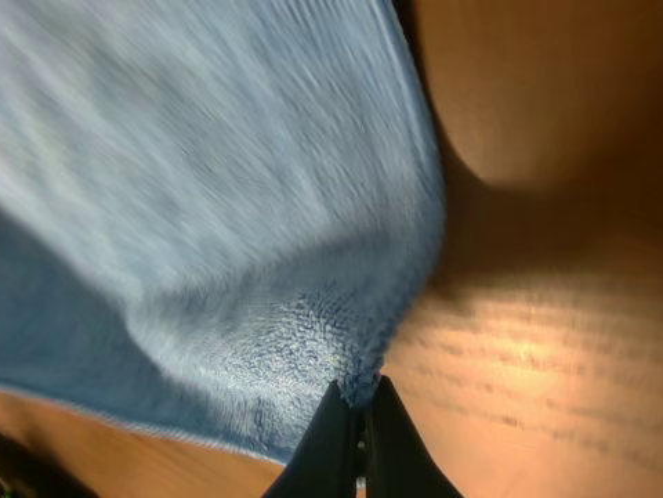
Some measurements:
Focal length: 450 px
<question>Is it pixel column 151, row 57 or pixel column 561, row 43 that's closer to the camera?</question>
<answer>pixel column 561, row 43</answer>
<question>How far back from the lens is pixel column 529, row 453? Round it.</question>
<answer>11 cm</answer>
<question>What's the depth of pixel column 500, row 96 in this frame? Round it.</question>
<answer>8 cm</answer>
